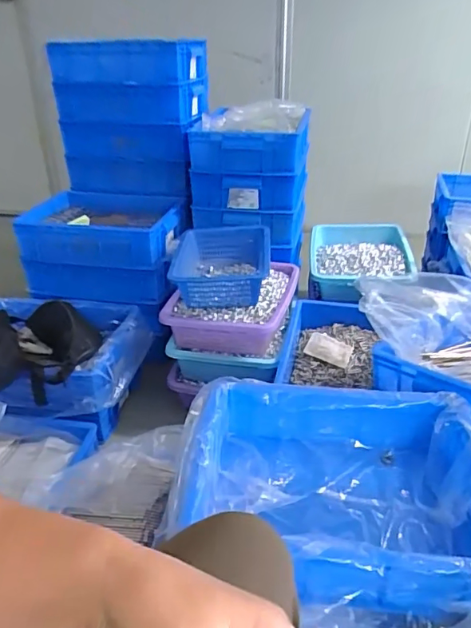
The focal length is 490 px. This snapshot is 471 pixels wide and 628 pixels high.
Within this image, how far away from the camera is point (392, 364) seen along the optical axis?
912 millimetres

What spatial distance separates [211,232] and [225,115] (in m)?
0.401

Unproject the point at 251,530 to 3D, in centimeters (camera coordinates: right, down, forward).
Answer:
(1.5, 20.8, 47.4)

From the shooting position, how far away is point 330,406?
2.689ft

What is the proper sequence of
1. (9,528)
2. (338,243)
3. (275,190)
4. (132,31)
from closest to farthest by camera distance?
(9,528) → (275,190) → (338,243) → (132,31)

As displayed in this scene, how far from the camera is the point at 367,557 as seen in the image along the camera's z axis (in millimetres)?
568

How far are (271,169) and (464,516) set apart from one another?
927mm

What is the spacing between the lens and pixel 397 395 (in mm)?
811

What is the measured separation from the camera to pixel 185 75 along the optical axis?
1529 millimetres

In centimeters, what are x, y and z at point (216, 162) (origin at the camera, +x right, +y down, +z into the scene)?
(-5.1, -41.3, 134.2)

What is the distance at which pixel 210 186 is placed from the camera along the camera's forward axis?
139.0 cm

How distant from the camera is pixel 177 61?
1.456 m

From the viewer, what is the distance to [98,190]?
5.311 ft

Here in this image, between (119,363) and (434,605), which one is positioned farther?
(119,363)

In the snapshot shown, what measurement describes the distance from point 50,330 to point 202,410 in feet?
2.049

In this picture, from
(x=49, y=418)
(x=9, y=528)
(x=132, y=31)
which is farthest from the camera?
(x=132, y=31)

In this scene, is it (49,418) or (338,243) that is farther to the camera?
(338,243)

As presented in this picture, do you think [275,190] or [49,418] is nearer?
[49,418]

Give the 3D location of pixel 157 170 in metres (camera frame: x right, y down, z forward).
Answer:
(-0.245, -0.451, 1.547)

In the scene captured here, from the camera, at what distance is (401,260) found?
1.404m

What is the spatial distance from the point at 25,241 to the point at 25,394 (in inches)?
19.14

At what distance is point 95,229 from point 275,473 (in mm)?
854

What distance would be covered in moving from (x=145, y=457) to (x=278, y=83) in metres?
1.733
